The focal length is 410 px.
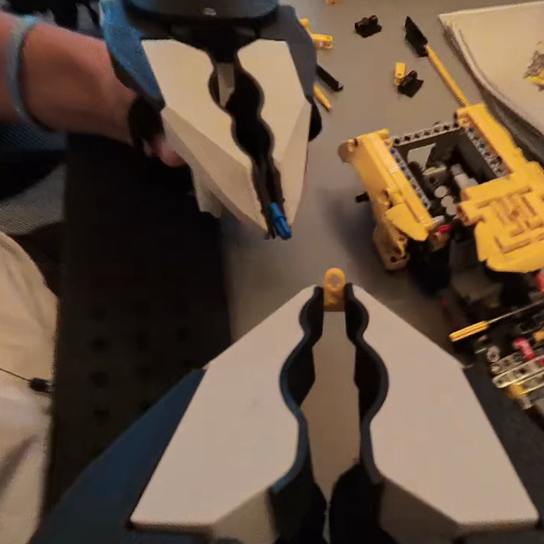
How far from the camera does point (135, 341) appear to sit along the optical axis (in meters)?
0.254

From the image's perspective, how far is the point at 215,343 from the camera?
0.252 meters

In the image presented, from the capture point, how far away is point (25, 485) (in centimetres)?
21.2

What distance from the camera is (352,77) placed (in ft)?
1.308

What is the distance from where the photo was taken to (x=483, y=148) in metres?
0.285

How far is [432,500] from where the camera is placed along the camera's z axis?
2.27 inches

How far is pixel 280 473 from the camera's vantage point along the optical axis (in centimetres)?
6.7

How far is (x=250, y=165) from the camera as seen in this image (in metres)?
0.162

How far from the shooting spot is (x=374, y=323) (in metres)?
0.107
